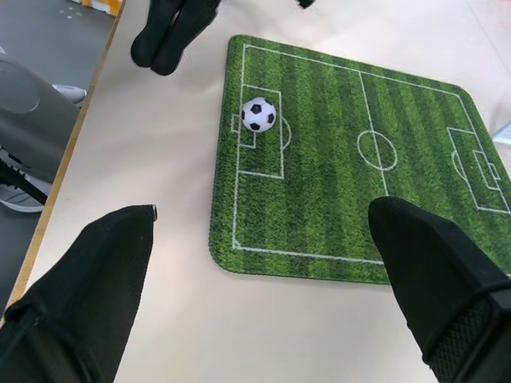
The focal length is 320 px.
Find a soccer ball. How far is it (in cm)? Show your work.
Location: (258, 112)
Edges: (258, 97), (258, 132)
Size in the image = 132 - 97 = 35 px
Physical size ~ 2.1 cm
Depth = focal length * physical size / size in the image = 320 * 2.1 / 35 = 19.2 cm
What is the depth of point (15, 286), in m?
0.142
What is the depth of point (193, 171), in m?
0.189
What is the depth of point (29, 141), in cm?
33.9
